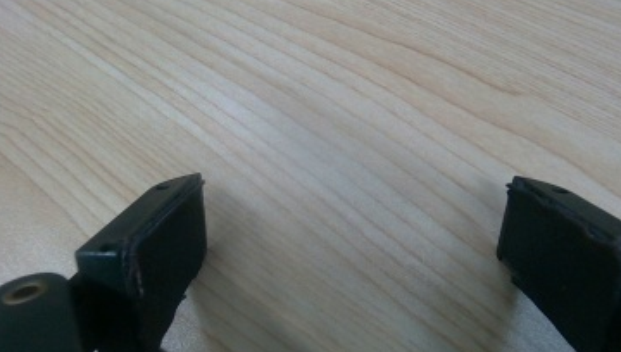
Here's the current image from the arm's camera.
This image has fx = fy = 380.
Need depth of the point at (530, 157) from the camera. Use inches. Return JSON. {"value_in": 4.6}
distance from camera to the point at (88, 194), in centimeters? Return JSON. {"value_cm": 11.2}
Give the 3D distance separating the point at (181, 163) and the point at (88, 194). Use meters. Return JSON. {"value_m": 0.028}
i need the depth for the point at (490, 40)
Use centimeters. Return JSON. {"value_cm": 14.0}
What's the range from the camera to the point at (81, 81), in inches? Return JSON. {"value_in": 5.2}
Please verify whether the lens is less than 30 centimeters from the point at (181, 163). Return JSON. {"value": true}
